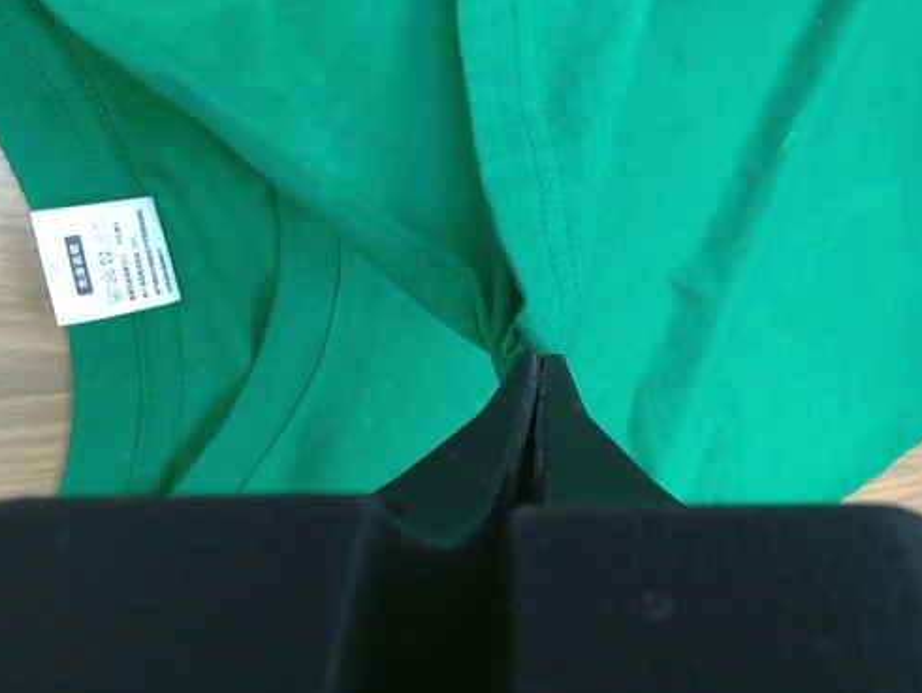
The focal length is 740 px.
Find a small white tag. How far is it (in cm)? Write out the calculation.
Location: (104, 253)
Edge pixels: (93, 206), (119, 315)
Size in pixels = √((119 - 93)² + (315 - 206)²) = 112 px
Actual size ≈ 3.0 cm
Distance from the camera = focal length × actual size / size in pixels = 740 × 3.0 / 112 = 19.8 cm
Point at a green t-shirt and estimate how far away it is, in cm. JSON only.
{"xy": [689, 106], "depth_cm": 31.4}
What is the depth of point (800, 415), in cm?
37.5
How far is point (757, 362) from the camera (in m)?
0.353
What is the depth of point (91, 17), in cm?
18.5
